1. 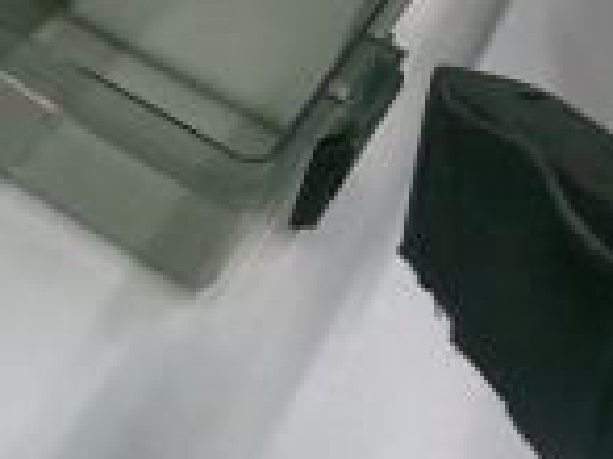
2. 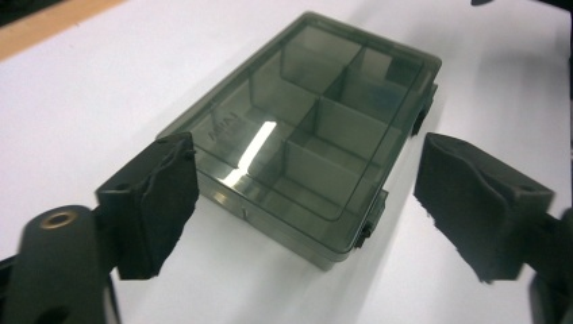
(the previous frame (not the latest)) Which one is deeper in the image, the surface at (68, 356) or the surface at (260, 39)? The surface at (260, 39) is the more distant one.
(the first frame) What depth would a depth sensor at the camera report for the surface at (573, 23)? The depth is 9.9 inches.
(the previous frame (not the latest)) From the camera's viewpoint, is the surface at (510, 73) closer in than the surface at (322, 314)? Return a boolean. False
